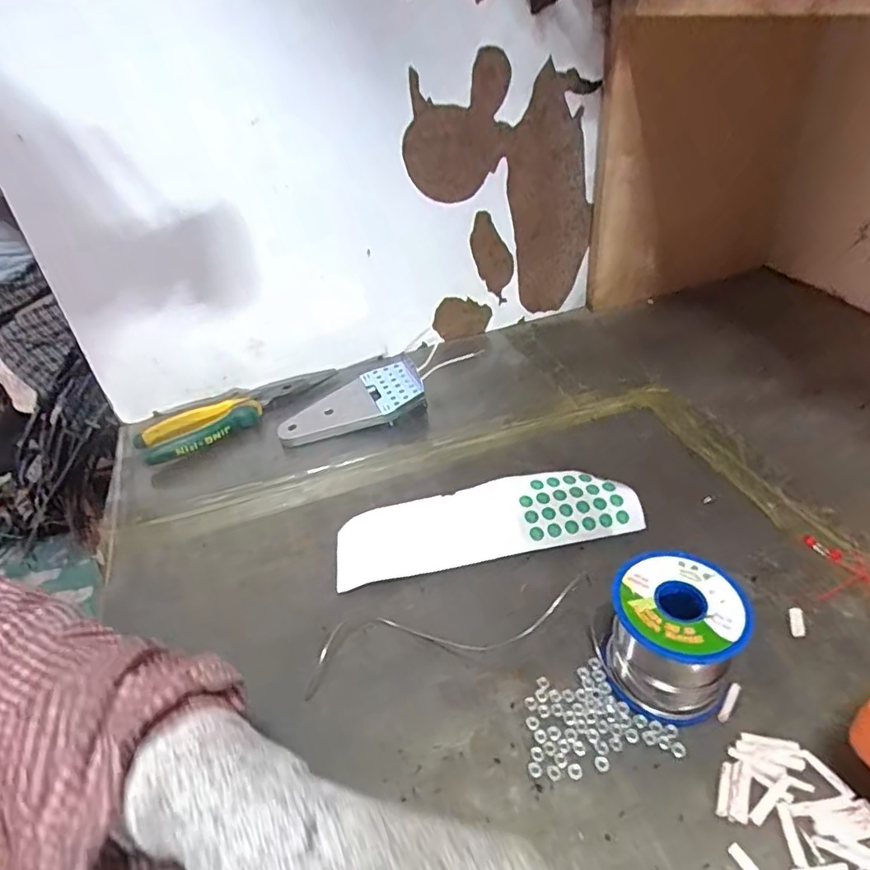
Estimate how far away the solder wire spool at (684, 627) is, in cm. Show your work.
Edge pixels: (703, 559), (635, 710)
Physical size parallel to the image plane ≈ 9.0 cm
Size in the image = √((703 − 635)² + (710 − 559)²) = 166 px
Focal length ≈ 570 px
Depth = focal length × physical size ÷ size in the image = 570 × 9.0 ÷ 166 = 30.9 cm
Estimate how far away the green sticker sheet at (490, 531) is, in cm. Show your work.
Edge pixels: (336, 558), (637, 495)
Physical size parallel to the image plane ≈ 22.4 cm
Size in the image = √((637 − 336)² + (558 − 495)²) = 308 px
Depth = focal length × physical size ÷ size in the image = 570 × 22.4 ÷ 308 = 41.5 cm
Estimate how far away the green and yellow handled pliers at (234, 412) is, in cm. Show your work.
Edge pixels: (133, 436), (337, 372)
Physical size parallel to the image plane ≈ 21.0 cm
Size in the image = √((337 − 133)² + (436 − 372)²) = 214 px
Depth = focal length × physical size ÷ size in the image = 570 × 21.0 ÷ 214 = 55.9 cm
